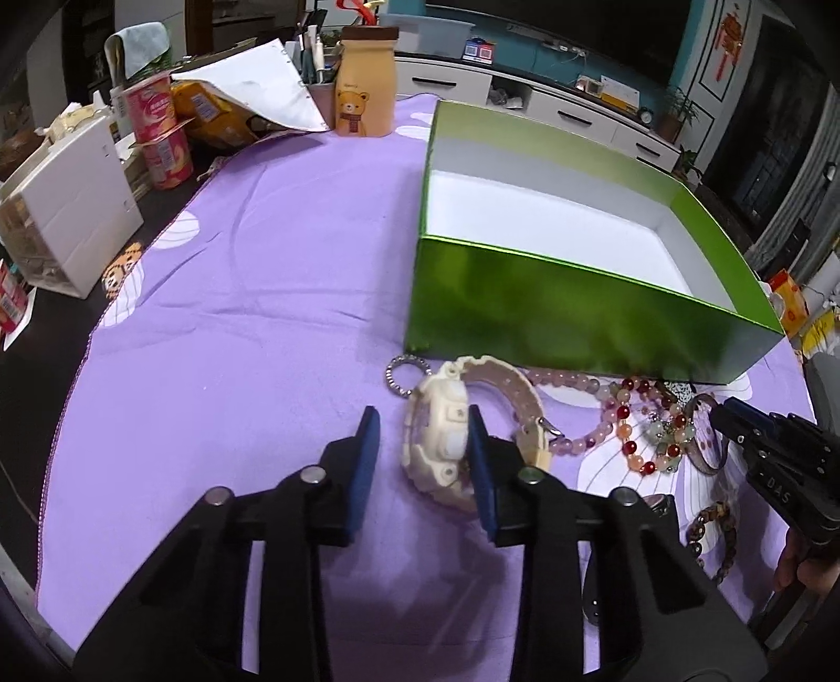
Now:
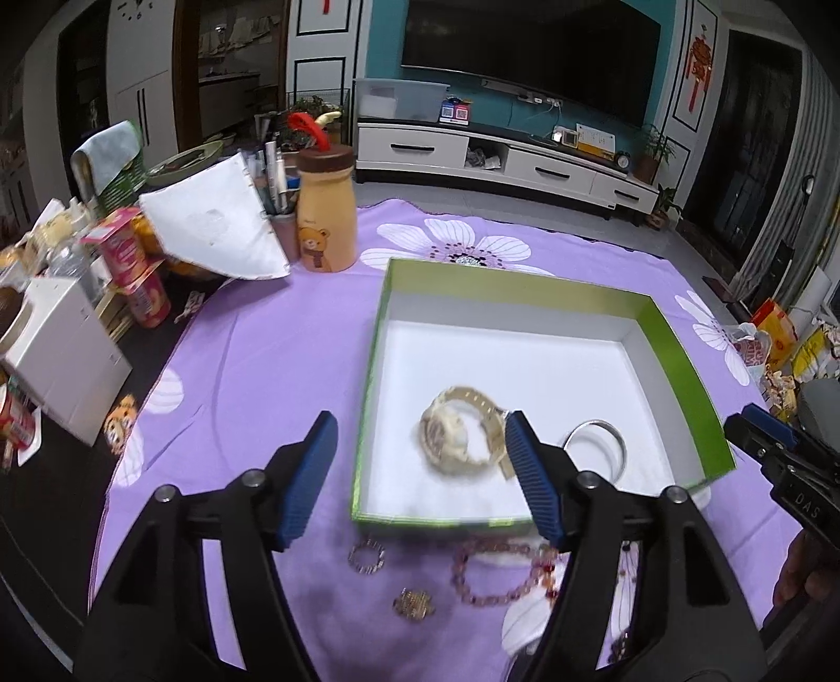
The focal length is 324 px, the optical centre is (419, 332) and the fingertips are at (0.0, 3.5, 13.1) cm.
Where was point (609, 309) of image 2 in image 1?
[645, 191]
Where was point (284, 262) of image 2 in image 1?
[321, 121]
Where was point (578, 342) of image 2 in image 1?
[617, 220]
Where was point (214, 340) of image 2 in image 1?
[239, 186]
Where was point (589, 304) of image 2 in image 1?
[628, 179]
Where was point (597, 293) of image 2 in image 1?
[635, 168]
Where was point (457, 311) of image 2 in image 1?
[502, 164]
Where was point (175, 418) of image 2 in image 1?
[186, 248]
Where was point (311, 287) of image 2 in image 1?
[346, 145]
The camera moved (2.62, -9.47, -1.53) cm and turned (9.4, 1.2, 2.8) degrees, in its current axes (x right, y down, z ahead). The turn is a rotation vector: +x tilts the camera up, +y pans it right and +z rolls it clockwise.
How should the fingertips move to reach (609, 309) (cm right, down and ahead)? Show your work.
Match in image 1: (645, 191)
Lens distortion: too large to triangulate
Estimated depth ≈ 29.5 cm
Right of the camera ≈ 19.8 cm
Down from the camera ≈ -2.4 cm
From the fingertips = (right, down, depth) - fingertips = (19.8, -2.4, 29.5) - (0.0, 3.5, 13.1) = (19.8, -5.9, 16.4) cm
Would closing now pinch that exact spot? no
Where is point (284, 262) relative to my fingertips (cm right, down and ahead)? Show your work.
Match in image 1: (321, 121)
Lens distortion: too large to triangulate
Estimated depth ≈ 32.3 cm
Right of the camera ≈ -14.7 cm
Down from the camera ≈ -7.6 cm
From the fingertips = (right, down, depth) - fingertips = (-14.7, -7.6, 32.3) - (0.0, 3.5, 13.1) = (-14.7, -11.1, 19.2) cm
Would closing now pinch that exact spot? no
